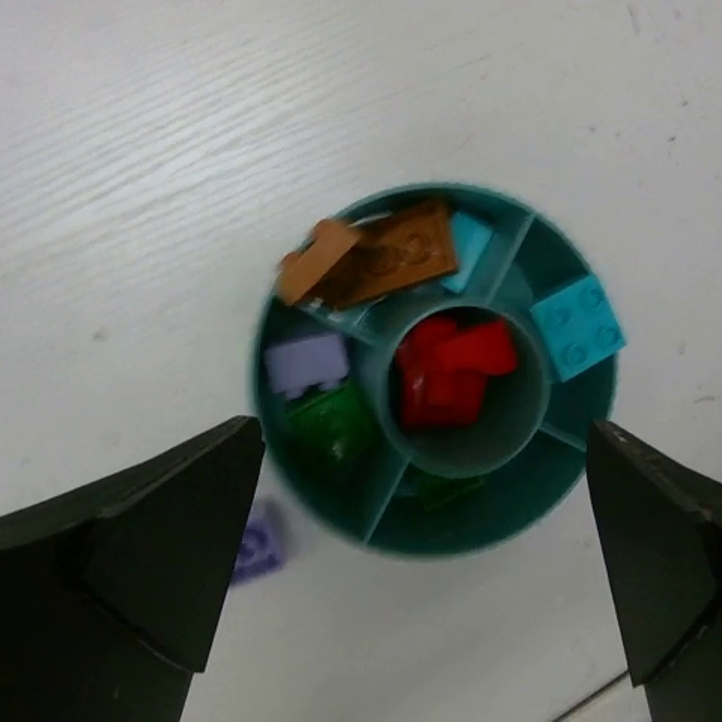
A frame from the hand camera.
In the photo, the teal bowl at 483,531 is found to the right of the gripper.
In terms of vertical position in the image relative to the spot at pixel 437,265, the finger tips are further down.
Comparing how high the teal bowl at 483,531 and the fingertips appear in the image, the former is lower.
